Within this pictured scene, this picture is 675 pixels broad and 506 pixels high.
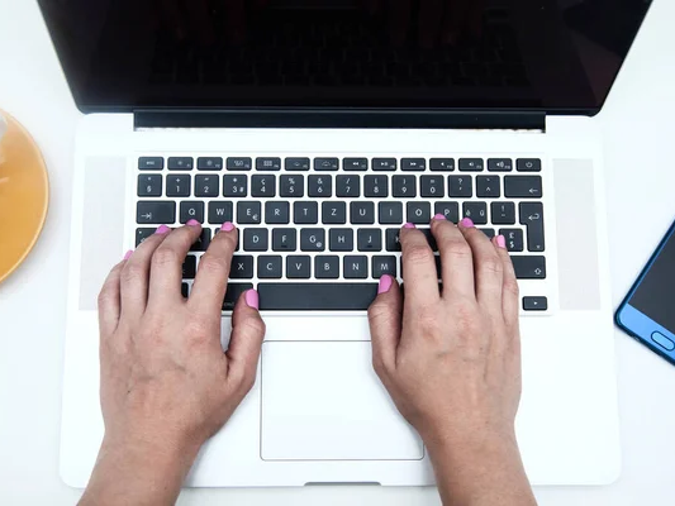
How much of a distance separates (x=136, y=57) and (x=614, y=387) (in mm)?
555

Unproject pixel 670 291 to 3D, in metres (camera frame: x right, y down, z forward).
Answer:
(0.35, 0.04, 0.67)

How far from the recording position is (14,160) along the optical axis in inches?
25.4

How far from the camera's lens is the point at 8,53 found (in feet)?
2.19

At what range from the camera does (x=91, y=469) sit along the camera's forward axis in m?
0.60

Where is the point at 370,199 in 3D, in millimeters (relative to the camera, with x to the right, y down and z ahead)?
(33, -54, 629)

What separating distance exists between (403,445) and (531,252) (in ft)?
0.75

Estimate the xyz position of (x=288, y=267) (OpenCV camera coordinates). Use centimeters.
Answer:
(-5, 1, 61)

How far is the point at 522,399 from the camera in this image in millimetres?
619

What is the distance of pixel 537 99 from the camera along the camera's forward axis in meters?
0.63

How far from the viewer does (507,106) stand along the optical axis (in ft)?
2.09

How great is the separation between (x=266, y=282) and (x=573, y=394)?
32 centimetres

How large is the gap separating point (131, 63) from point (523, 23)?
0.36m

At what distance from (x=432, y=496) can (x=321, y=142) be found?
0.37 m

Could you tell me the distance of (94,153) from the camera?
0.63 m

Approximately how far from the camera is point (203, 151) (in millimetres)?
632

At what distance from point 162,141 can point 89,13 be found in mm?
144

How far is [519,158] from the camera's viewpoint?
64 cm
